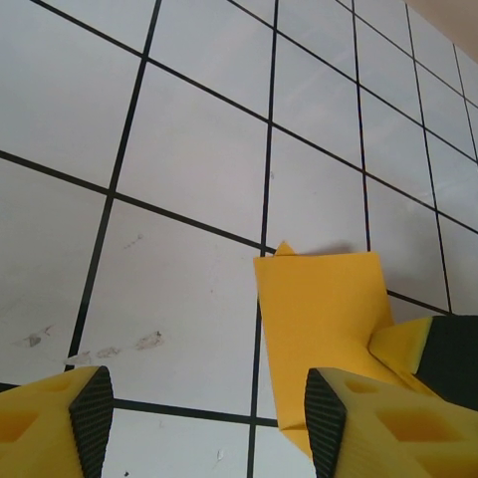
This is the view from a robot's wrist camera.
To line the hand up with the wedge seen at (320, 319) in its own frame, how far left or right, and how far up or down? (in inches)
right 2.9 / down 3.3
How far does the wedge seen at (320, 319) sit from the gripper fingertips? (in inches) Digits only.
6.9
